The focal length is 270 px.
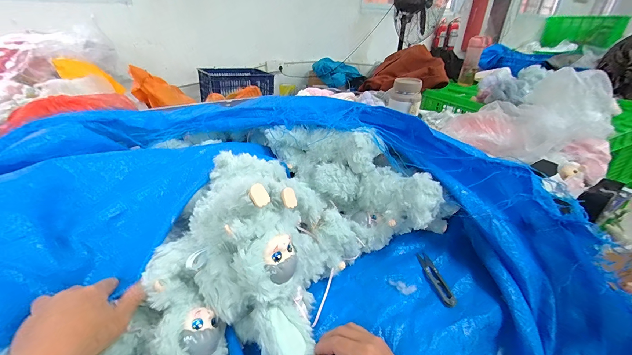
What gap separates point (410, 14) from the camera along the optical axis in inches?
70.09

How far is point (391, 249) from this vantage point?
49.8 centimetres

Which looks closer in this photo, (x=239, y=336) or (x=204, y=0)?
(x=239, y=336)

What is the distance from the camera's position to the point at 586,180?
0.682 m

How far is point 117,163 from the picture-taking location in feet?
1.488

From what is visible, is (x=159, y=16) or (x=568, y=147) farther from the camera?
(x=159, y=16)

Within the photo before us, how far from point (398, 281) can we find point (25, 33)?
210.4 centimetres

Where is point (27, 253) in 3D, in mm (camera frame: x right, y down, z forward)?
(-342, 90, 322)

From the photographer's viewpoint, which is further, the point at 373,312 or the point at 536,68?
the point at 536,68

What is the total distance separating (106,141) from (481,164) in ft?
2.250

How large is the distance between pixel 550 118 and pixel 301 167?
662mm

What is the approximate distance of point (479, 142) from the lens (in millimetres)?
772

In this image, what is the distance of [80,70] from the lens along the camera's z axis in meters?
1.132

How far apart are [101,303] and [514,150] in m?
0.939

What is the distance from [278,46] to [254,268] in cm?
236.1

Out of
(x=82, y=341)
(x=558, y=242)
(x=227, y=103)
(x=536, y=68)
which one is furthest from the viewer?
(x=227, y=103)

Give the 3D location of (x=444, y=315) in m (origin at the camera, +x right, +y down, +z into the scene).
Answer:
(0.183, 0.196, 0.386)

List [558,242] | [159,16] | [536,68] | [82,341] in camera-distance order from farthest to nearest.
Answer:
[159,16]
[536,68]
[558,242]
[82,341]

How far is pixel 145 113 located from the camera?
0.610 meters

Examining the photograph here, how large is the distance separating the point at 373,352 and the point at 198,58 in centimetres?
229.5

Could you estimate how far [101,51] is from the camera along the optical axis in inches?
59.56

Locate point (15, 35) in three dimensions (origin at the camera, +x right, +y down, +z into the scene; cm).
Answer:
(-151.3, -71.5, 137.1)

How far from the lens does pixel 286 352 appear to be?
306 millimetres
